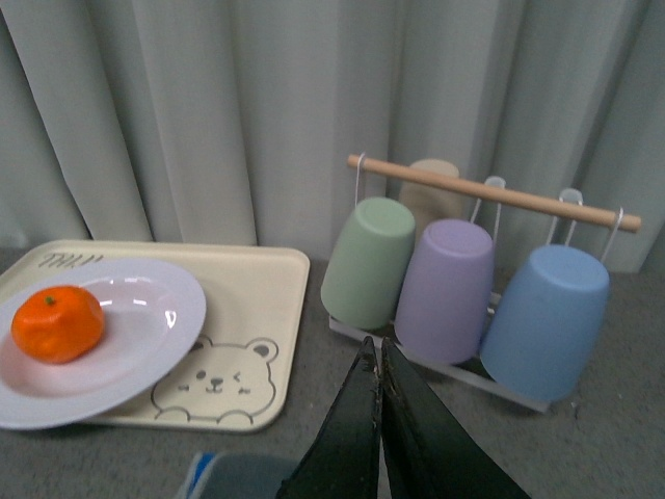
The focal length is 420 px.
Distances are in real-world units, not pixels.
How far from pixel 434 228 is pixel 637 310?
34.6 centimetres

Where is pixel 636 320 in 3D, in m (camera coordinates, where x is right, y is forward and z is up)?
(0.357, 0.482, -0.078)

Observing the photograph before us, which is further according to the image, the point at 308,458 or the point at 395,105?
the point at 395,105

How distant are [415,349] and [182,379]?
22.5cm

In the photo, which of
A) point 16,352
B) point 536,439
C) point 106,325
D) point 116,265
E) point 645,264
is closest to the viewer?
point 536,439

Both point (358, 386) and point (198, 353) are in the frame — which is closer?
point (358, 386)

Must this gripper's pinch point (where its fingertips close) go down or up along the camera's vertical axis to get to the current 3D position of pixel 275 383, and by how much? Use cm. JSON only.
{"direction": "down", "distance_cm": 10.1}

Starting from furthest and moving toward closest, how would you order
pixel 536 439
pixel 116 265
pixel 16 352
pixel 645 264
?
pixel 645 264 → pixel 116 265 → pixel 16 352 → pixel 536 439

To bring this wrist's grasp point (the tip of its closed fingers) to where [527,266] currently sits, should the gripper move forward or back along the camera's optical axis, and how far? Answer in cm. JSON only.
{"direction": "forward", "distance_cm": 19.7}

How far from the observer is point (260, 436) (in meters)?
0.356

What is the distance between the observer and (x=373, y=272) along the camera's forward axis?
0.351 metres

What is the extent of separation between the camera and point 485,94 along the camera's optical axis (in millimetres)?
444

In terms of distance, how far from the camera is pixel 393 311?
15.03 inches

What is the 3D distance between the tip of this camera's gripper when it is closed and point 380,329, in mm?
337

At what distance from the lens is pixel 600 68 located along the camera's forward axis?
0.415 m

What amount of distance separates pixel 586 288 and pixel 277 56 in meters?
0.362

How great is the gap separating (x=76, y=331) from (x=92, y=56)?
0.938 ft

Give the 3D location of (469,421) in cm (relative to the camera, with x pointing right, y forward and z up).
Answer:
(12.2, 36.8, -14.9)

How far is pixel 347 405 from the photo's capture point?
0.246ft

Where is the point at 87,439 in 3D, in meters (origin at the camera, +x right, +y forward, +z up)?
(-0.211, 0.352, -0.159)

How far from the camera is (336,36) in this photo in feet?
1.335

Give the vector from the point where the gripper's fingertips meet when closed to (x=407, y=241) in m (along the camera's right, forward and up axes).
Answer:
(0.053, 0.237, 0.033)

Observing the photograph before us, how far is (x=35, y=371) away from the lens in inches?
15.59

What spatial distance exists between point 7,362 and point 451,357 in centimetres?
40.8

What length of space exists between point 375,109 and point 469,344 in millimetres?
276

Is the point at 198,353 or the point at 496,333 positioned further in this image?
the point at 198,353

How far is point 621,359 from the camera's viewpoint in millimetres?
430
